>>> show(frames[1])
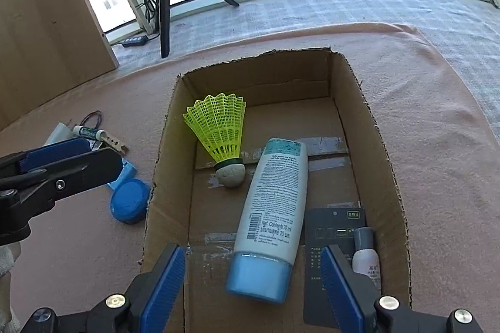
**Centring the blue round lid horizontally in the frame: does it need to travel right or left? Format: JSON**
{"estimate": "right"}

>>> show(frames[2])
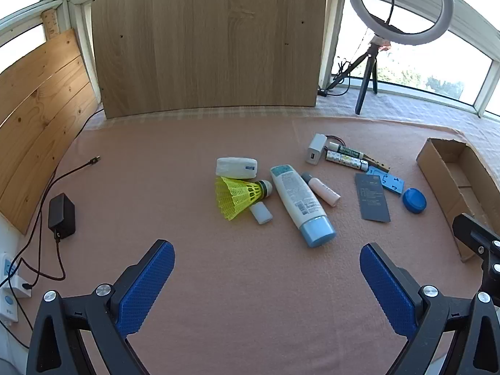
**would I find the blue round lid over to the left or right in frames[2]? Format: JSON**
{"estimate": "right"}

